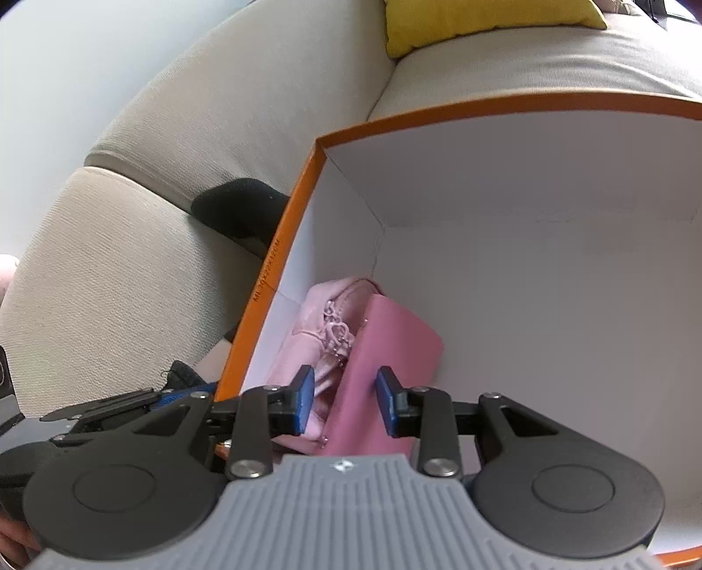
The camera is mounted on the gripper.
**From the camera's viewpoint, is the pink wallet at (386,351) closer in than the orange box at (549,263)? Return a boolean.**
True

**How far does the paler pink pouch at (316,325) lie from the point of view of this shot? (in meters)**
0.188

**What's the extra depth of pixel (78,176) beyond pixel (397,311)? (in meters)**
0.085

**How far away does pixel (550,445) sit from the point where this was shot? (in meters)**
0.059

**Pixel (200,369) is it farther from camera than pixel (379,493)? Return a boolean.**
True

